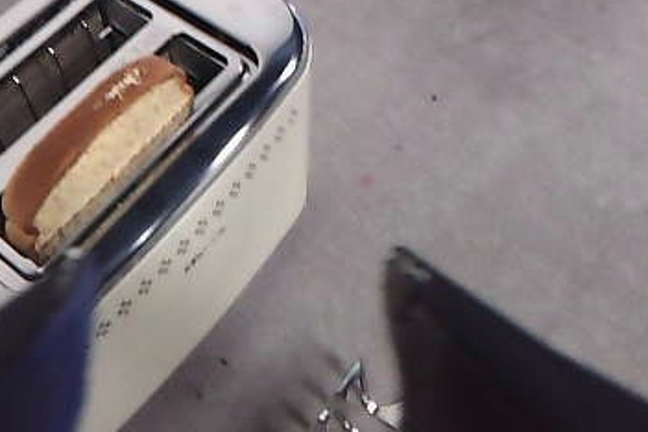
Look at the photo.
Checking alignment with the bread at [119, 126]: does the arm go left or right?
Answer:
left
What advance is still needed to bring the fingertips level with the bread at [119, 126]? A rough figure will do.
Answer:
227 millimetres
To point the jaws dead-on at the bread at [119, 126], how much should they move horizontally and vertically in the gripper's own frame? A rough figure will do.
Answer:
left 54 millimetres, then down 65 millimetres
